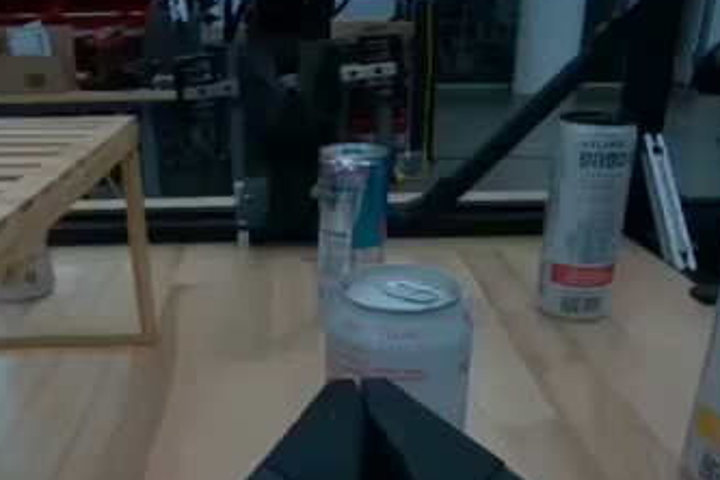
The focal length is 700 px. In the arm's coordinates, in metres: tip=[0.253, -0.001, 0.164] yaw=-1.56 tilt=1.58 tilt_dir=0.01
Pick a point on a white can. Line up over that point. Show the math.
White can: at (398, 325)
Spot straight below the gripper: below the picture
Offset right in the picture ~ 0.026 m
Offset up in the picture ~ 0.168 m
Picture right, in the arm's axes = (cos(yaw), sin(yaw)) = (cos(-1.56), sin(-1.56)) = (0.011, -1.000)
Picture up, in the arm's axes = (-sin(yaw), cos(yaw)) = (1.000, 0.011)
Move = offset right * picture right + offset up * picture up = 0.026 * (0.011, -1.000) + 0.168 * (1.000, 0.011) = (0.168, -0.024) m
Goal = tip + move = (0.253, -0.001) + (0.168, -0.024) = (0.421, -0.025) m
Length of the move = sqrt(0.168**2 + (-0.024)**2) = 0.170 m
Lined up to begin with (within 0.02 m)? 0.170 >= 0.02, so no
